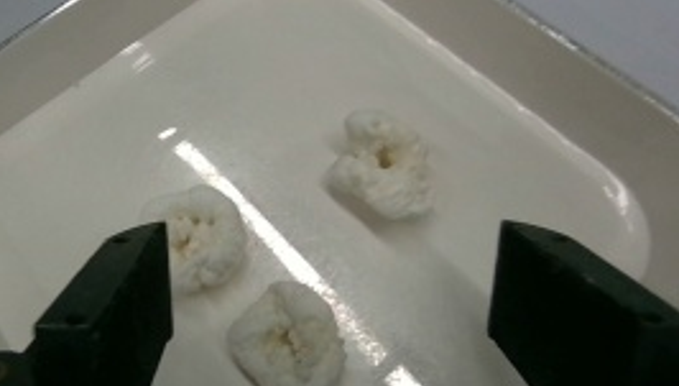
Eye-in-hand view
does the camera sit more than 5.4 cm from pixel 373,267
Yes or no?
yes
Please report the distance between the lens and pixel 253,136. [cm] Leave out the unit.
14.0
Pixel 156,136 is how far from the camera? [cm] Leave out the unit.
14.0
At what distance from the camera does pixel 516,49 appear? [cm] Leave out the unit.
13.9
